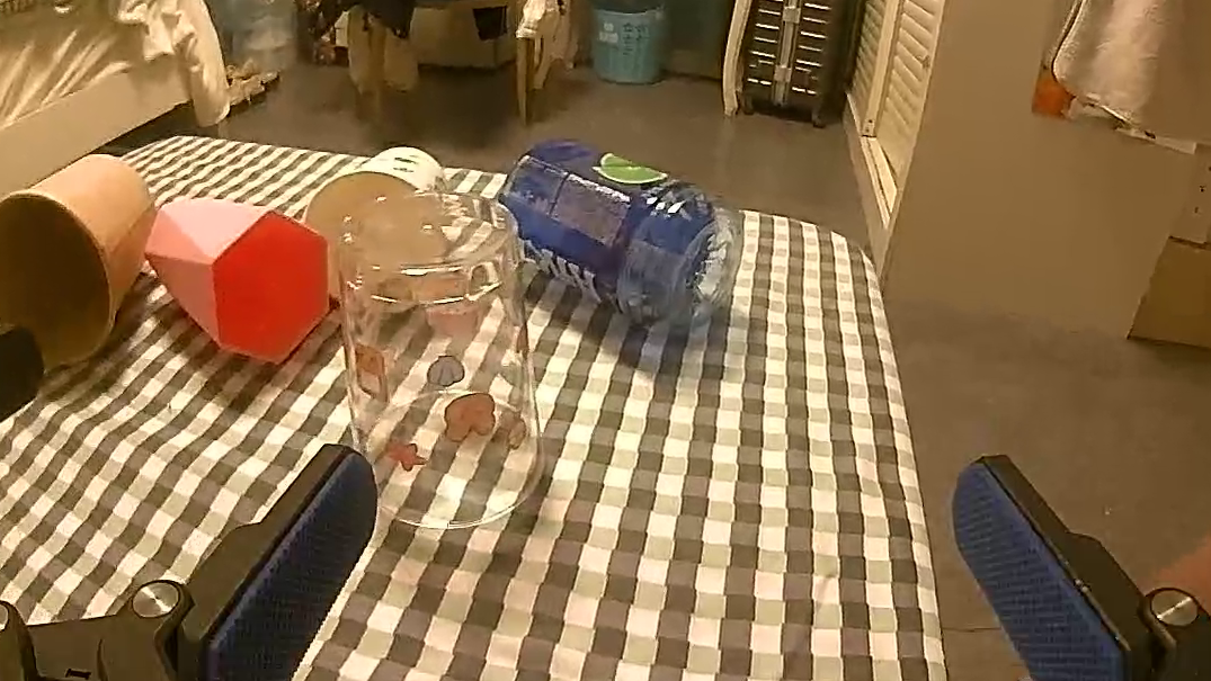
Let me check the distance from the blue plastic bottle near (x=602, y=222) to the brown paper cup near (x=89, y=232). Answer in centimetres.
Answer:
23.8 centimeters
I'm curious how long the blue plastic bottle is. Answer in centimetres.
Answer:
12.7 centimeters
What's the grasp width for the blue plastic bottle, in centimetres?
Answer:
6.4 centimeters
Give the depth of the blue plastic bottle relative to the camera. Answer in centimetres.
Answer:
30.8 centimeters
